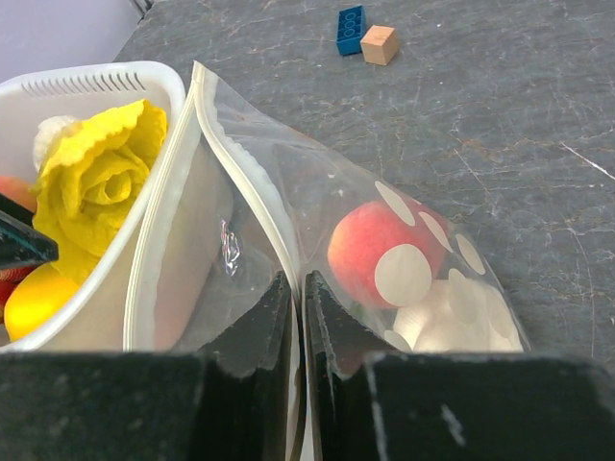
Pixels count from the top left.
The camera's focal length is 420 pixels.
What distance is there between pixel (x=145, y=443) and pixel (x=561, y=264)?
Options: 6.3 inches | 30.4 inches | 13.9 inches
Answer:
13.9 inches
Where along the depth axis is pixel (x=522, y=177), counting from the camera?
Options: 14.2 inches | 7.0 inches
Answer:
14.2 inches
Looking at this photo, is pixel (x=356, y=92) or pixel (x=523, y=288) farther from where the picture was taken?
Options: pixel (x=523, y=288) | pixel (x=356, y=92)
Answer:
pixel (x=356, y=92)
